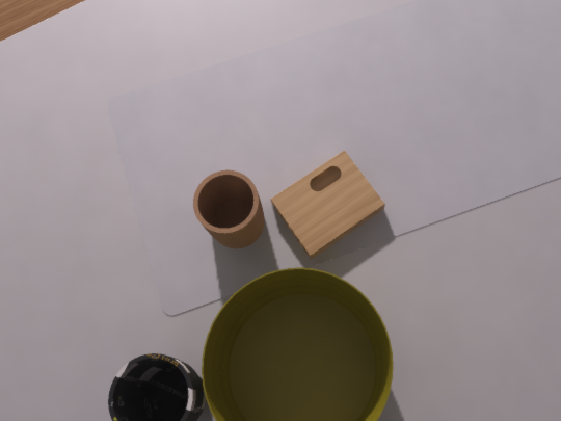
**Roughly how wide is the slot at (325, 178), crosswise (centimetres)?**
1.5 centimetres

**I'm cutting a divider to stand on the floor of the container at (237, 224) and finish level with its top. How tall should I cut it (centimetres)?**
7.1 centimetres

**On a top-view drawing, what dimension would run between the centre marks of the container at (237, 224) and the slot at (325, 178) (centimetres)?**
9.6 centimetres

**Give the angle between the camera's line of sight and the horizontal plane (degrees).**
74 degrees

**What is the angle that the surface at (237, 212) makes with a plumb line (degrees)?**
90 degrees

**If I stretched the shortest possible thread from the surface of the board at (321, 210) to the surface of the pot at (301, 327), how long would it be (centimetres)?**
3.0 centimetres

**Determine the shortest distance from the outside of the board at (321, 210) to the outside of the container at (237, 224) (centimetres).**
1.0 centimetres

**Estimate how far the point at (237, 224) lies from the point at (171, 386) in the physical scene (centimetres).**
16.1 centimetres

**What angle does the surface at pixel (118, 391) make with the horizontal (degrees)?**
89 degrees

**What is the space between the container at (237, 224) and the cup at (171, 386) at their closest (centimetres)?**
11.0 centimetres

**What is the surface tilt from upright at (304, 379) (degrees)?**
90 degrees

